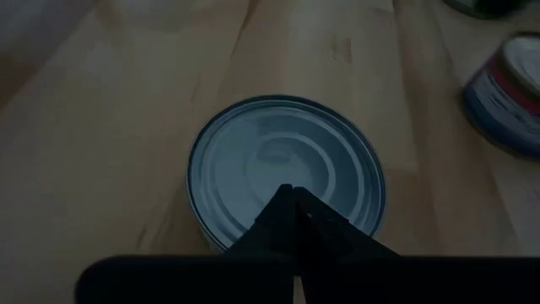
The straight-line distance between the surface at (x=388, y=57) and the surface at (x=311, y=142) is 0.128 m.
The z-distance from the camera to the surface at (x=311, y=142) is 0.124 m.
When the surface at (x=506, y=37) and the surface at (x=388, y=57) are compared by camera distance, the farther is the surface at (x=506, y=37).
Relative to the camera, the surface at (x=36, y=43) sits at a depth of 0.167 m.
The surface at (x=444, y=133) is at a depth of 0.173 m.
The range from the camera to the surface at (x=126, y=30) is 0.183 m.
